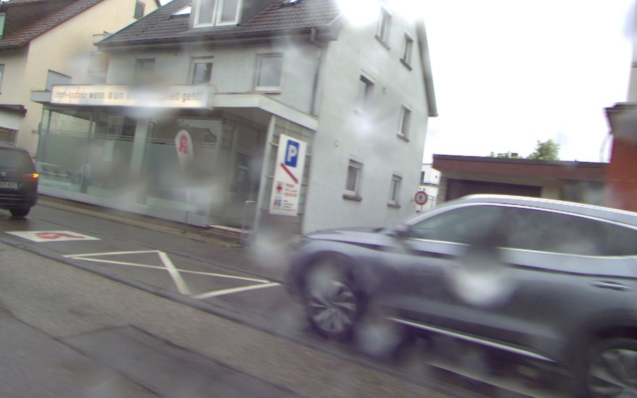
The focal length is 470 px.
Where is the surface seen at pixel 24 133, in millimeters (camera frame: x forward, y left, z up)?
(22217, 13468, 2883)

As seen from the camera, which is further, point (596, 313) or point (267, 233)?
point (267, 233)

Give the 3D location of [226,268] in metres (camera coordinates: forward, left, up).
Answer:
(8.24, 1.59, -1.16)

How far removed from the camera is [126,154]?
14.4 meters

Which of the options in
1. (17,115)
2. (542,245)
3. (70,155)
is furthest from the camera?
(17,115)

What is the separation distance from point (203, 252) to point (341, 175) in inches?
254

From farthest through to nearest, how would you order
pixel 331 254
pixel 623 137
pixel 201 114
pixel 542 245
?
1. pixel 201 114
2. pixel 623 137
3. pixel 331 254
4. pixel 542 245

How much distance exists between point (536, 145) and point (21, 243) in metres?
16.3

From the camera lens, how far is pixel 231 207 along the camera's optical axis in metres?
14.8

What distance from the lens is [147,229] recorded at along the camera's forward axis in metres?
12.2

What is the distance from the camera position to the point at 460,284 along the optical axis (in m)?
4.17

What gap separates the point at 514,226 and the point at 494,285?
0.54 meters

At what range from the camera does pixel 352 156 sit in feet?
50.7

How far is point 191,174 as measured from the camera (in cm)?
1249

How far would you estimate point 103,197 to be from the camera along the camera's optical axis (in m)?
14.8

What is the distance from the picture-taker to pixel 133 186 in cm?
1416

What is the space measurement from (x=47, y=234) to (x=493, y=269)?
8846 mm

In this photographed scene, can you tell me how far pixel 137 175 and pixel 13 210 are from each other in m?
3.22

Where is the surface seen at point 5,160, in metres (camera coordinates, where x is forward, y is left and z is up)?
(10.83, 6.96, 0.84)

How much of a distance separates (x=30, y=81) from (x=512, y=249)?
24124mm

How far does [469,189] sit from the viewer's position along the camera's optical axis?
12753 millimetres

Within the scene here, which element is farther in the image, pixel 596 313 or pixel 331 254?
pixel 331 254

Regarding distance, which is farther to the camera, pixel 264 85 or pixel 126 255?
pixel 264 85
